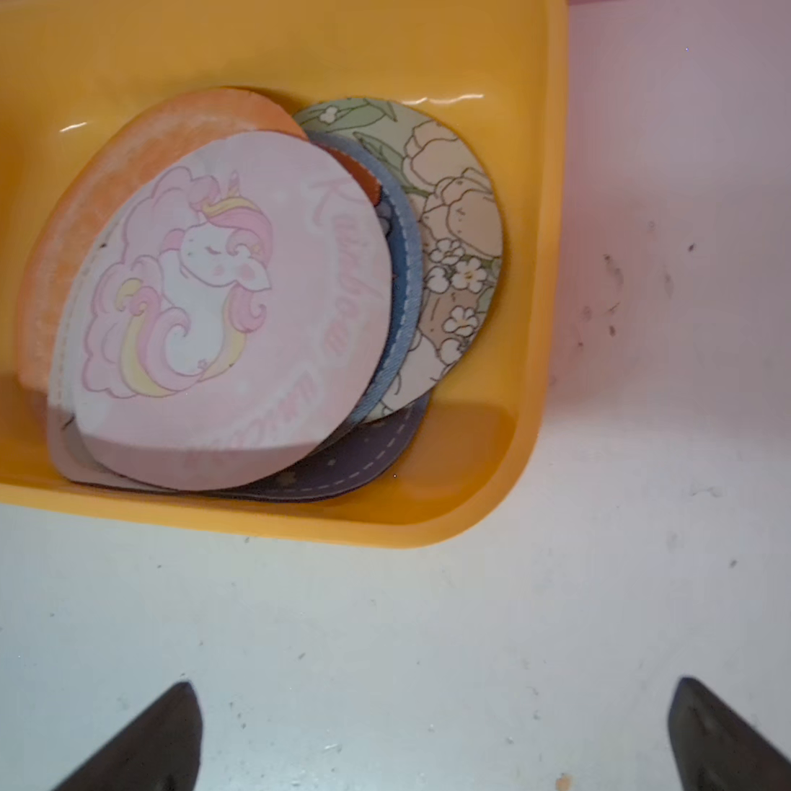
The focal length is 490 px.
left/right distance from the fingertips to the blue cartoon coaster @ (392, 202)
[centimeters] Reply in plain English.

Taken left-right from the claw, the blue cartoon coaster @ (392, 202) is located 3.0 cm left.

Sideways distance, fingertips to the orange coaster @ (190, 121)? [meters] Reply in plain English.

To be in line with the orange coaster @ (190, 121), the fingertips should slide 0.158 m left.

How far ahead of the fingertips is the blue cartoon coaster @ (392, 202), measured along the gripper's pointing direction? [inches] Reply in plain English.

Along the tool axis, the blue cartoon coaster @ (392, 202) sits beyond the tool tip by 8.5 in.

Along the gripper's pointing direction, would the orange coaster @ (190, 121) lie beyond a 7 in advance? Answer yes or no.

Yes

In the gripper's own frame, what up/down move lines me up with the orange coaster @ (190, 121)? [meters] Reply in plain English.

The up/down offset of the orange coaster @ (190, 121) from the tool axis, in the gripper's frame, is 0.114 m up.

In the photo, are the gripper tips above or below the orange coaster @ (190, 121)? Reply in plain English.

The gripper tips appear below the orange coaster @ (190, 121) in the photo.

